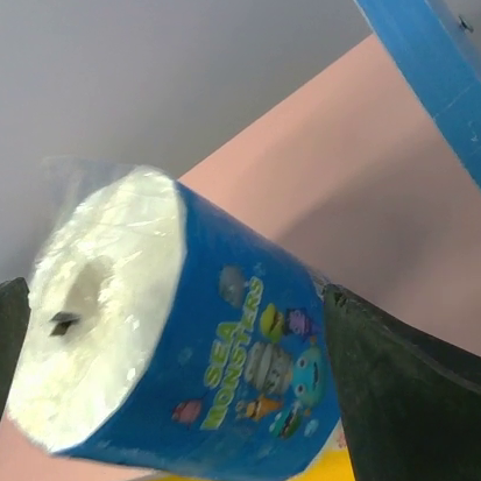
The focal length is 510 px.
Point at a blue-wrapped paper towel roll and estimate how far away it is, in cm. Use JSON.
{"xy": [176, 384], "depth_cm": 15.7}
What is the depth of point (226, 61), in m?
0.389
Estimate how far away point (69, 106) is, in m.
0.410
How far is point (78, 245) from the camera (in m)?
0.199
